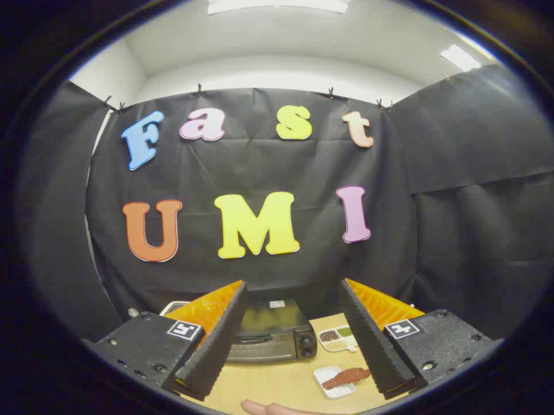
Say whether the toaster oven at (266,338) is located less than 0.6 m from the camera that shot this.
yes
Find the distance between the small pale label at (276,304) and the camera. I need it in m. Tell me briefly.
Roughly 0.522 m.
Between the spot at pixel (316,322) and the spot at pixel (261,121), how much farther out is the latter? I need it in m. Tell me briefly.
0.202 m.
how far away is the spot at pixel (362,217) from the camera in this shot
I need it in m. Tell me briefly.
Close to 0.810 m.
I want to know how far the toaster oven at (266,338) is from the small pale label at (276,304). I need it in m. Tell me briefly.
0.197 m or so.
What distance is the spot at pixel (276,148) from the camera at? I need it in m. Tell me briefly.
Approximately 0.808 m.
